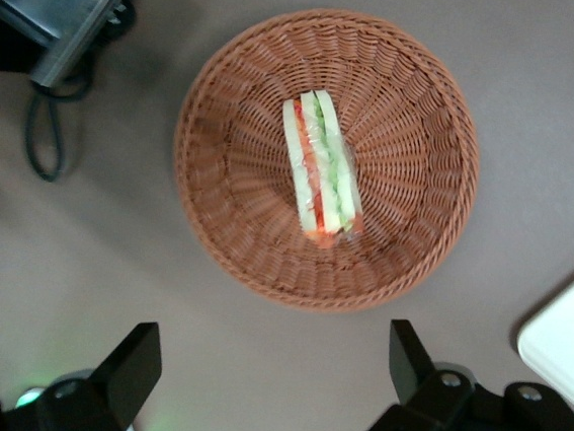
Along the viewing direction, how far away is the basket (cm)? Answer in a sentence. The picture puts the basket at a depth of 43.5 centimeters.
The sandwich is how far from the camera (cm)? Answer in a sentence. The camera's distance to the sandwich comes out to 32.8 centimeters.
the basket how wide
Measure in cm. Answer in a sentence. Width-wise, the basket comes in at 28.8 centimeters.
